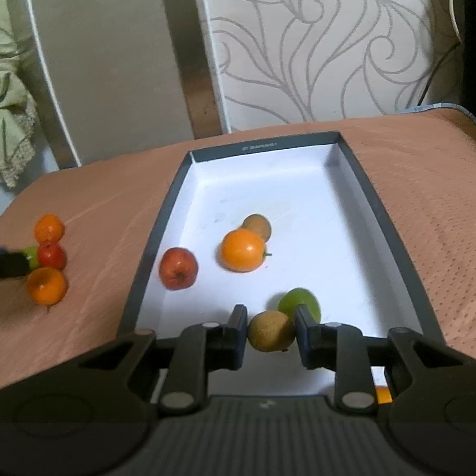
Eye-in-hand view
> Subtracting the camera distance of the kiwi located at 271,332 from that of the red fruit located at 177,270, is the result negative or positive?
Positive.
> If this photo were rotated 90 degrees counterclockwise, would the red fruit located at 177,270 be above or below the kiwi located at 271,332?
Below.
> Suppose the red fruit located at 177,270 gets packed so it sits right over the kiwi located at 271,332. In the photo, does the red fruit located at 177,270 move left or right?
Right.
